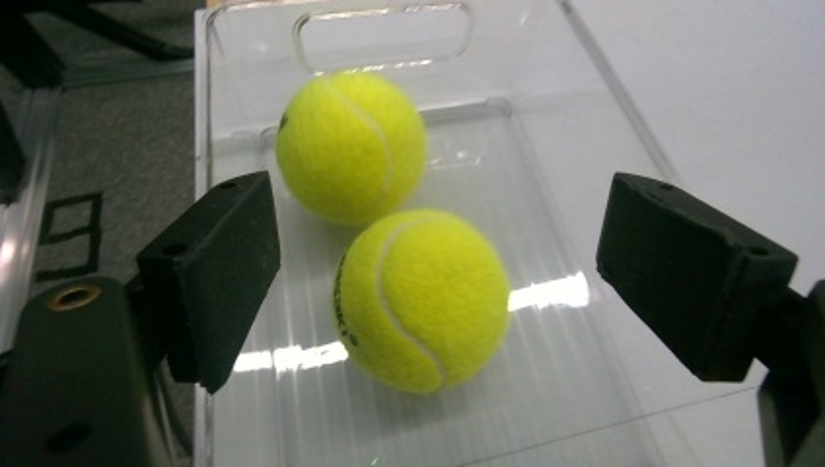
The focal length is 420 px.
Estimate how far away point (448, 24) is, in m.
0.288
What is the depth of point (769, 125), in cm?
26.2
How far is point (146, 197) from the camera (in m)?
0.999
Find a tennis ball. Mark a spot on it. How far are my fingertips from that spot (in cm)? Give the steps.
Where the fingertips would meet: pixel (431, 215), depth ≈ 10.8 cm
Tennis ball: pixel (423, 288), depth ≈ 13.7 cm
Forward = object depth - fingertip depth = 13.7 - 10.8 = 2.9 cm
Right of the fingertips ≈ -0.1 cm
Down from the fingertips ≈ 2.2 cm
Distance = √(forward² + right² + down²) = √(2.9² + (-0.1)² + 2.2²) = 3.6 cm
